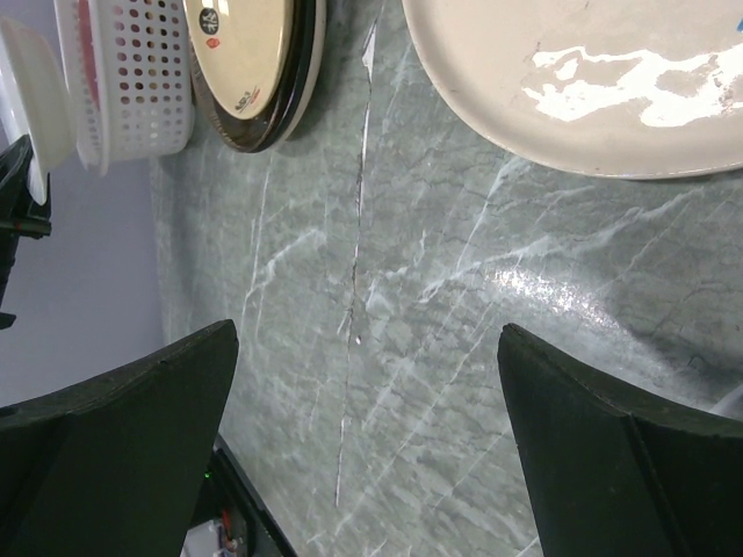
(1) A crop window starts centred on the image; to move it farther from the pale plate at 625,89, should it slide left or right?
Solution: left
(2) To drag the cream plate at 240,37 away from the centre of the photo, which way should it be pulled, right or left?
Solution: left
